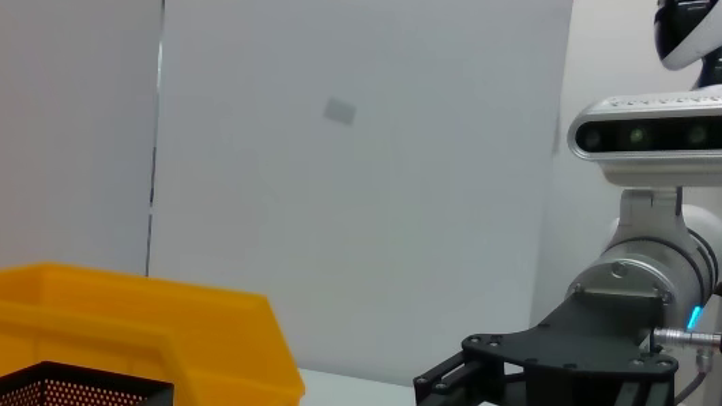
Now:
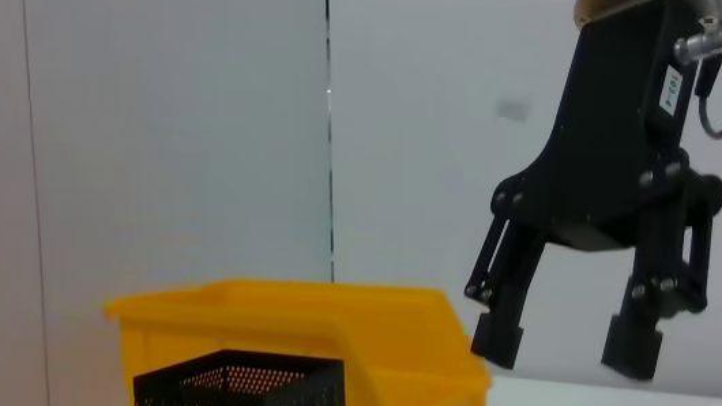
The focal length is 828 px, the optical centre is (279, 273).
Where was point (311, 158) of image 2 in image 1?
[137, 133]
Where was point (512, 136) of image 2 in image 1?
[339, 138]
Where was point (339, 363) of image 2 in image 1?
[170, 386]
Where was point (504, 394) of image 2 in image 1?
[310, 388]
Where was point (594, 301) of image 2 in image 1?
[398, 304]
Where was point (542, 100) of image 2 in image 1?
[370, 106]
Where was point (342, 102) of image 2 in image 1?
[174, 79]
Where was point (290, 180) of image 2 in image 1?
[114, 155]
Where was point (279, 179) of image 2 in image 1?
[103, 153]
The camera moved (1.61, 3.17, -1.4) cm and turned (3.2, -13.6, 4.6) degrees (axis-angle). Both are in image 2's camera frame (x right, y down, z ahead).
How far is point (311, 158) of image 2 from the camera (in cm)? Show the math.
Same point in image 1: (137, 133)
Lens distortion: small
Without the rotation = (137, 133) rotated by (-3.2, 13.6, -4.6) degrees = (326, 186)
Parallax in y = 186 - 158 = 28 px
Pixels from centre = 186 - 273 = -87 px
Depth = (focal length · move down - pixels from centre · move ahead) / parallax = (828 · 3.17 - (-87) · (-1.4)) / 28 = (2624.76 - 121.8) / 28 = 2502.96 / 28 = 89.4 cm
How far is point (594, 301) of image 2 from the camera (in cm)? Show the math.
Same point in image 1: (398, 304)
Lens distortion: small
Without the rotation = (398, 304) rotated by (-3.2, 13.6, -4.6) degrees = (615, 336)
Parallax in y = 336 - 301 = 35 px
Pixels from centre = 336 - 273 = 63 px
Depth = (focal length · move down - pixels from centre · move ahead) / parallax = (828 · 3.17 - 63 · (-1.4)) / 35 = (2624.76 - (-88.2)) / 35 = 2712.96 / 35 = 77.5 cm
